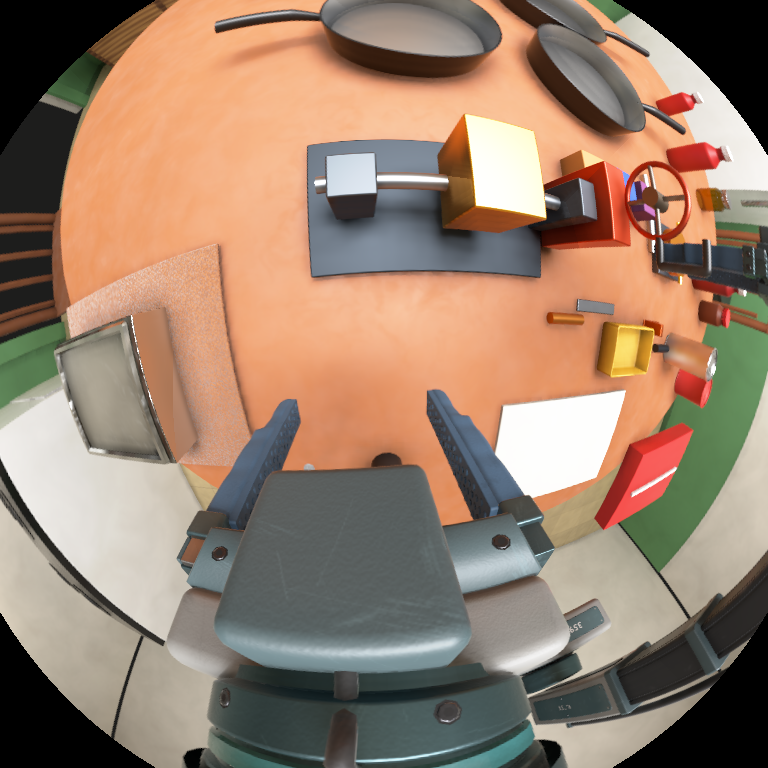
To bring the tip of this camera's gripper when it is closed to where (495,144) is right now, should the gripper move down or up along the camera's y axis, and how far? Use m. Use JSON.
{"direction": "up", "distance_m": 0.181}

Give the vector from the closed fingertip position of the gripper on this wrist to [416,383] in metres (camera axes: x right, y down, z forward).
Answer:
(0.053, -0.015, 0.156)

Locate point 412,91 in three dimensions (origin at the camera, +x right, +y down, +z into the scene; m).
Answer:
(0.035, -0.357, 0.186)

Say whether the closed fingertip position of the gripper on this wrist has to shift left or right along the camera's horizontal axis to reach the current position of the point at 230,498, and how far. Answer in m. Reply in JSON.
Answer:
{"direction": "left", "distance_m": 0.041}

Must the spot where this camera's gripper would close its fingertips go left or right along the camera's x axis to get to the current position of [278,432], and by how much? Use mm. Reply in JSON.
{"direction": "left", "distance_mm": 38}

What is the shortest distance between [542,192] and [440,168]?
0.325 ft

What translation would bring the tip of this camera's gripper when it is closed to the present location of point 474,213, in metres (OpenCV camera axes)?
(0.078, -0.135, -0.010)

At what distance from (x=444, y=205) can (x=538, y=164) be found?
0.092 meters

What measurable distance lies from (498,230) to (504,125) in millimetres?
102

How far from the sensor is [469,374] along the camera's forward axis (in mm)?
324

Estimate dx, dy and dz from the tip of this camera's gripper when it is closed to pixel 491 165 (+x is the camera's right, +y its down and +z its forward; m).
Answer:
(0.086, -0.162, -0.038)

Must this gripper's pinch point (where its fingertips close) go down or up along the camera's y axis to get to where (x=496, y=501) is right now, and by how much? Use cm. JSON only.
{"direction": "down", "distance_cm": 2.4}

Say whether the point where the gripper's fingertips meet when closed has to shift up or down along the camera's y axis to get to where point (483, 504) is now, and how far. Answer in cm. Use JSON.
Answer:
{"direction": "down", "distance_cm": 2.6}

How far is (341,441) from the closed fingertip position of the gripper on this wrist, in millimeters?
193

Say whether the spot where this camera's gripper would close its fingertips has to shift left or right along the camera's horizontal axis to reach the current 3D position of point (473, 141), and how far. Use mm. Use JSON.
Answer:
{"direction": "right", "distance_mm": 74}

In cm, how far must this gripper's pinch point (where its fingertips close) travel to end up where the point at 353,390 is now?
15.5

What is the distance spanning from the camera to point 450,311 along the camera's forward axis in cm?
29.4

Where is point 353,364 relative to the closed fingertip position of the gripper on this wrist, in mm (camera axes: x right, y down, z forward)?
(-22, -37, 142)

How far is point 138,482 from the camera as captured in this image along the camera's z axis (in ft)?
2.827

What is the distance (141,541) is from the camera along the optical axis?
760mm
